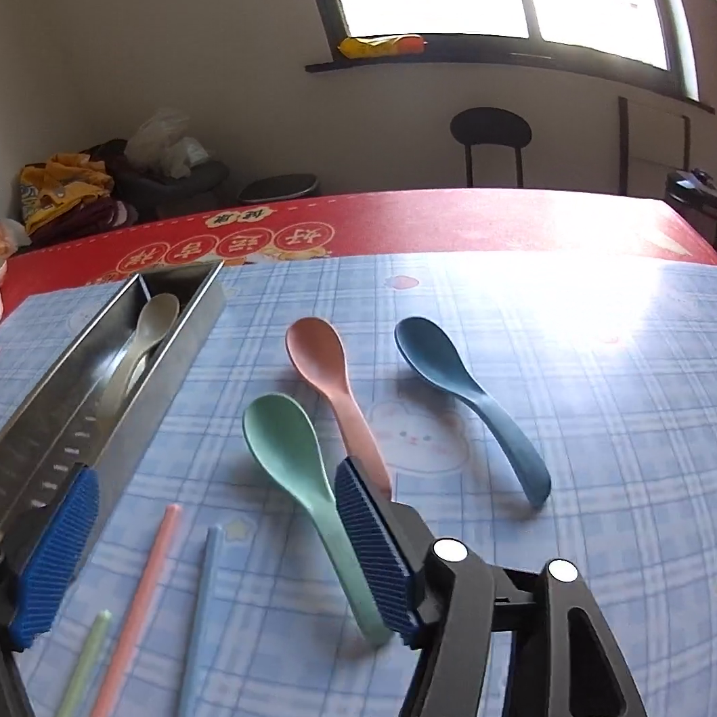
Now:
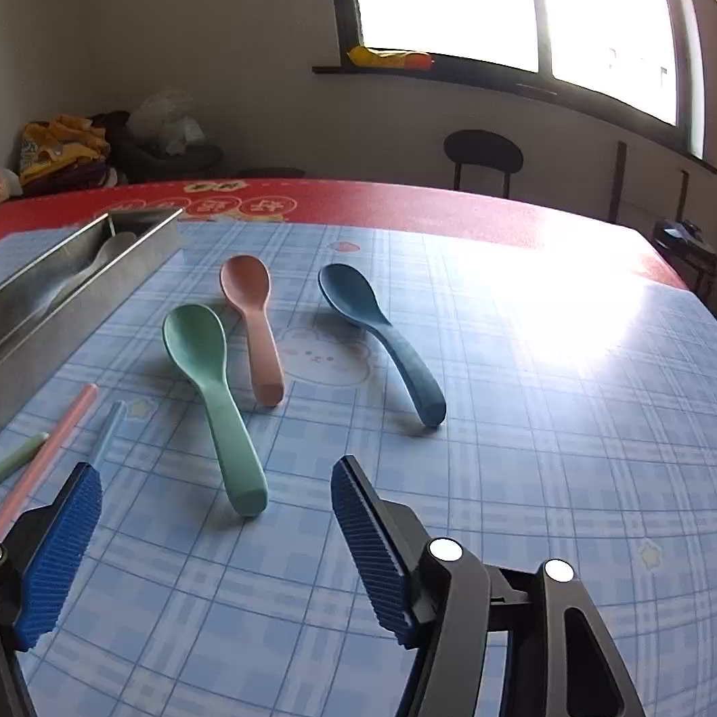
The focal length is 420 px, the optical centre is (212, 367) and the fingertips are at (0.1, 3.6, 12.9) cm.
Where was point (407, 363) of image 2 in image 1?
[507, 434]
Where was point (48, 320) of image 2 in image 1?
[114, 434]
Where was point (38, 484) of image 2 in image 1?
[144, 632]
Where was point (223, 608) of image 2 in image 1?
out of view
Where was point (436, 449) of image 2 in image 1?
[545, 529]
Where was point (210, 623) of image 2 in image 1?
out of view
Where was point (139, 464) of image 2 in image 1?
[254, 599]
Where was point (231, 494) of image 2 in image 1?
[359, 620]
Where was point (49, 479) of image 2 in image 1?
[157, 625]
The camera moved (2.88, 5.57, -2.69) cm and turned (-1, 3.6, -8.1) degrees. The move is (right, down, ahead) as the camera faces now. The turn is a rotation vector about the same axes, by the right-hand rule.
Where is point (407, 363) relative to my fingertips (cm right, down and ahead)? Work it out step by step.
Same point in image 1: (507, 434)
Lens distortion: too large to triangulate
Depth by eye ~ 20.1 cm
Right of the camera ~ 10.2 cm
Down from the camera ~ -0.2 cm
From the fingertips = (right, down, depth) - fingertips = (10.2, -0.2, 20.1) - (0.1, 3.6, 12.9) = (10.1, -3.8, 7.2) cm
Would the fingertips close on that exact spot? no
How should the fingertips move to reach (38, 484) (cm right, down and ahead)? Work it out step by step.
Same point in image 1: (144, 632)
Lens distortion: too large to triangulate
Depth by eye ~ 19.4 cm
Right of the camera ~ -8.8 cm
Down from the camera ~ 5.9 cm
From the fingertips = (right, down, depth) - fingertips = (-8.8, 5.9, 19.4) - (0.1, 3.6, 12.9) = (-8.9, 2.3, 6.5) cm
Would the fingertips close on that exact spot? no
